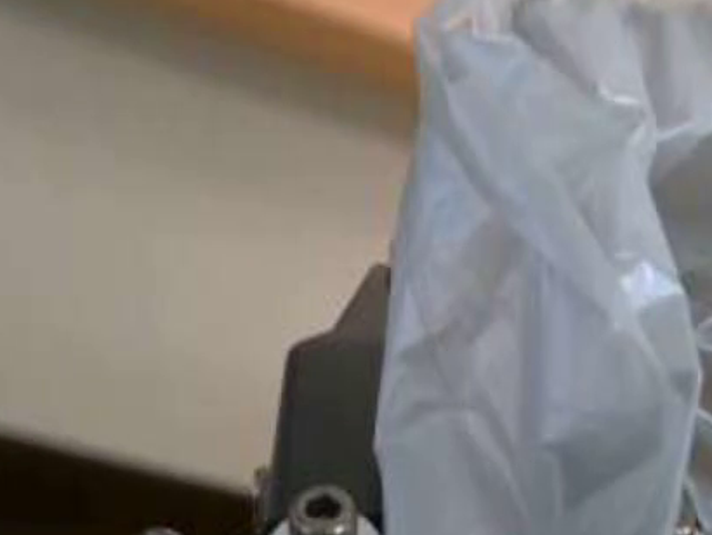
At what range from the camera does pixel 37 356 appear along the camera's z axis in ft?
1.09

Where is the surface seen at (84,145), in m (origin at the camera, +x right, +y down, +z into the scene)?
(-0.096, -0.032, 0.303)

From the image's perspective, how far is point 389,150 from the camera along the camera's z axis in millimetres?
308

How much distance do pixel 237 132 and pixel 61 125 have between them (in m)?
0.06

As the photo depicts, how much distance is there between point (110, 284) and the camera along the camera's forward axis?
32.4cm

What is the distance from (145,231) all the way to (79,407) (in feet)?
0.22

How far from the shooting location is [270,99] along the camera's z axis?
0.982 ft

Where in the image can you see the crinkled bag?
(608, 344)

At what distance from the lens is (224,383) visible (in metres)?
0.34

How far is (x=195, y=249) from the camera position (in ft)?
1.05

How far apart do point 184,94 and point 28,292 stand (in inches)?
3.43

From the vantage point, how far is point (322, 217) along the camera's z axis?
12.53 inches

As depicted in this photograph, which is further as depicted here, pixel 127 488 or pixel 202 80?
pixel 127 488

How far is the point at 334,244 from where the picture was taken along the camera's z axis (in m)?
0.32

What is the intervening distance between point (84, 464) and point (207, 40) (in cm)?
43.1

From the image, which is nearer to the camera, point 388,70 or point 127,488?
point 388,70

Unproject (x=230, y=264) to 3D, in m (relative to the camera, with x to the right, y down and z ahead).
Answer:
(-0.048, -0.001, 0.323)
